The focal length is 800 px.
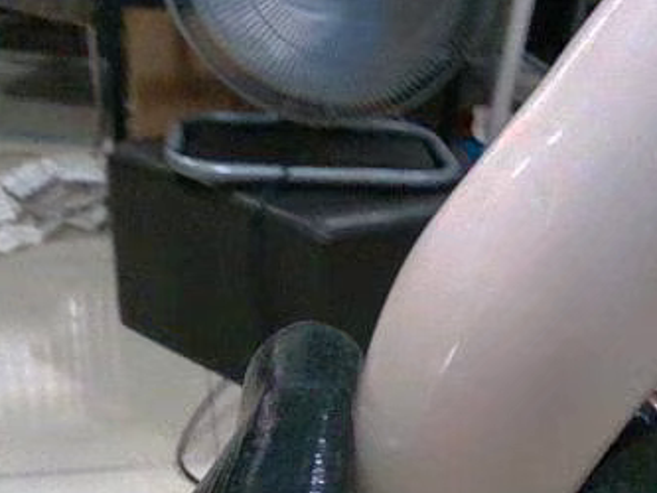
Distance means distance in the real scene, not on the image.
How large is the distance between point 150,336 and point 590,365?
117.8 cm

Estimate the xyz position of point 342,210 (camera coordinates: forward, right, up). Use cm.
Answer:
(98.4, 1.8, 4.3)

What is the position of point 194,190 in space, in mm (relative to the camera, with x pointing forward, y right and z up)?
(1026, -167, 69)

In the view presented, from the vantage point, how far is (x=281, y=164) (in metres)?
1.045

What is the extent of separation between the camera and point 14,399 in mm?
1062

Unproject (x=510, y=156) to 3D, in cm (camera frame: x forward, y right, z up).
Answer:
(6.4, 1.4, 0.7)

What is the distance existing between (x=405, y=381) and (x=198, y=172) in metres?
0.964

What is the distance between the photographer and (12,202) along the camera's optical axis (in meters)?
1.465

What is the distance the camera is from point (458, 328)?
62mm

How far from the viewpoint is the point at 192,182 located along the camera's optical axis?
3.361 ft

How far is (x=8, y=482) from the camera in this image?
940 millimetres

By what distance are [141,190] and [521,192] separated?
105.5 centimetres

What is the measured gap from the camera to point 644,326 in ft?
0.195

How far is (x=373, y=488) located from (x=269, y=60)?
0.941 meters

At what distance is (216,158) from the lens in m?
1.043

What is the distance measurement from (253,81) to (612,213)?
961mm

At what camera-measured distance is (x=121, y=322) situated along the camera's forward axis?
1.230m
